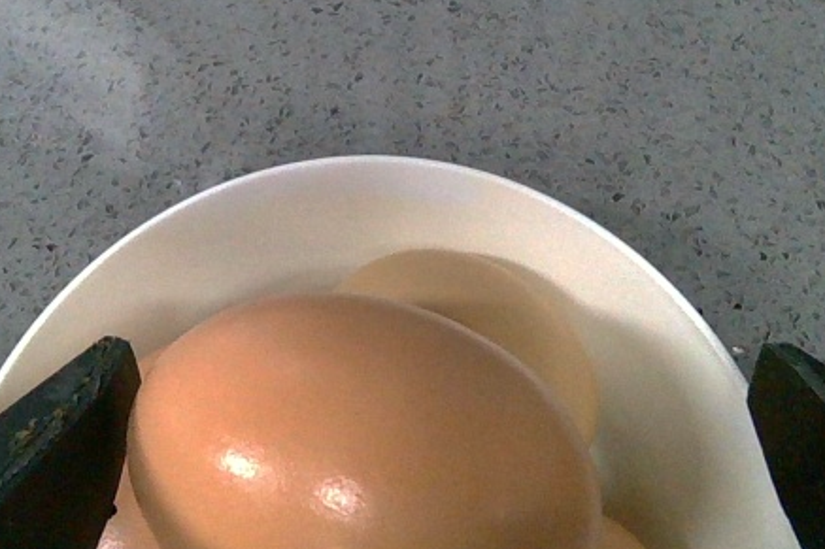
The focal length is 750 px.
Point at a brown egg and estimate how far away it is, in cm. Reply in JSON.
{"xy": [355, 468], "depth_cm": 7.9}
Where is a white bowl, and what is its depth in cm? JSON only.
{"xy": [287, 227], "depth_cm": 13.7}
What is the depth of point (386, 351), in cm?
8.8
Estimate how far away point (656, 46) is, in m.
0.217
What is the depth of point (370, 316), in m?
0.094
